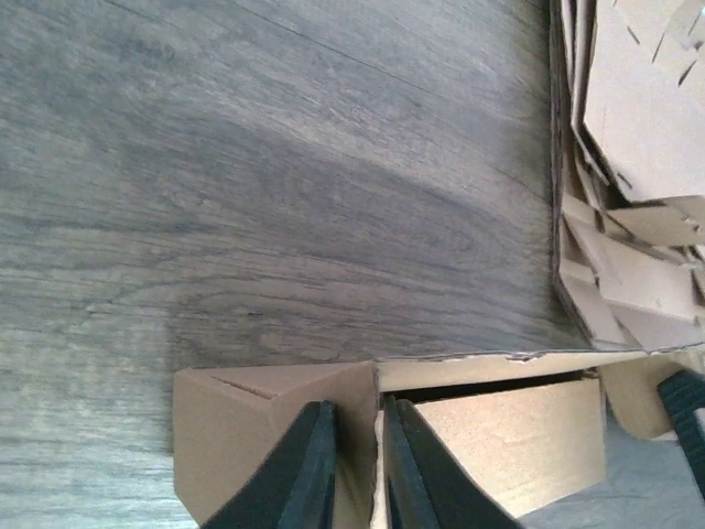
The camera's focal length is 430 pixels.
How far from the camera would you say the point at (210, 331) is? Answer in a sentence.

The range from the camera to the point at (210, 331) is 8.3 inches.

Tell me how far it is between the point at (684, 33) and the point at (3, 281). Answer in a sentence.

The straight-line distance between the point at (684, 33) and the point at (3, 281) is 26.8 inches.

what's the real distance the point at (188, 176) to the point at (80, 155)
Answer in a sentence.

The distance of the point at (188, 176) from the point at (80, 155) is about 1.8 inches.

